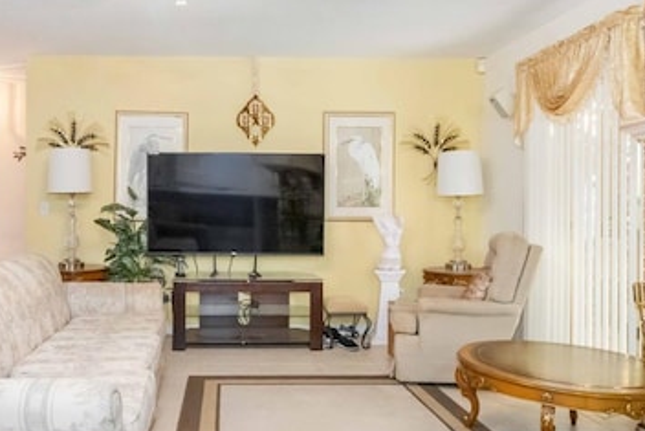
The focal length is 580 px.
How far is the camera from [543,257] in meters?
4.56

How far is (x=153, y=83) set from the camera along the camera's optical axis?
5016 millimetres

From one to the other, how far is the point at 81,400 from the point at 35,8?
315 centimetres

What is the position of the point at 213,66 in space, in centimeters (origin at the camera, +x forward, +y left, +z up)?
(512, 99, 133)

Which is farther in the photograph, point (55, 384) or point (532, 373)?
point (532, 373)

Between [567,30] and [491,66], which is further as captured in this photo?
[491,66]

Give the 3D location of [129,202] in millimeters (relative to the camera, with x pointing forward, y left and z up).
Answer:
(4947, 1725, 115)

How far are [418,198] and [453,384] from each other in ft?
6.41

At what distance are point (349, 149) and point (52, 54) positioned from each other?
9.05ft

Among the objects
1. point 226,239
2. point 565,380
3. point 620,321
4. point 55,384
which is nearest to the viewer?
point 55,384

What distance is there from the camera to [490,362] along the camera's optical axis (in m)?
2.87

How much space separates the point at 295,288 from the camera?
4.70m

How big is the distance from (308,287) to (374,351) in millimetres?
751

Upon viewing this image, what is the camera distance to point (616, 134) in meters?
3.82

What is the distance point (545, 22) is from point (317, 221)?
221cm

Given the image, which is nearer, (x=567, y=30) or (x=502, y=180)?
(x=567, y=30)

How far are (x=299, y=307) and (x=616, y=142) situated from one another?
271cm

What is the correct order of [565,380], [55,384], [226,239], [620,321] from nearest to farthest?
[55,384] < [565,380] < [620,321] < [226,239]

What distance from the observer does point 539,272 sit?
4615 millimetres

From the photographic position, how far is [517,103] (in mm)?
4793

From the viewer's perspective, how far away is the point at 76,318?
337 cm

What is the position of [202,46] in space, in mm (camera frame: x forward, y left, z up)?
(4753, 1012, 1405)

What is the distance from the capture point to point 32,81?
4800mm
